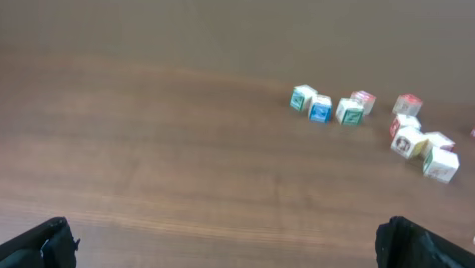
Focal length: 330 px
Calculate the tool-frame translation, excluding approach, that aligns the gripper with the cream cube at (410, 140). Right 255 mm, then down 154 mm.
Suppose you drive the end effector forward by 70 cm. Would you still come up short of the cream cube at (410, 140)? No.
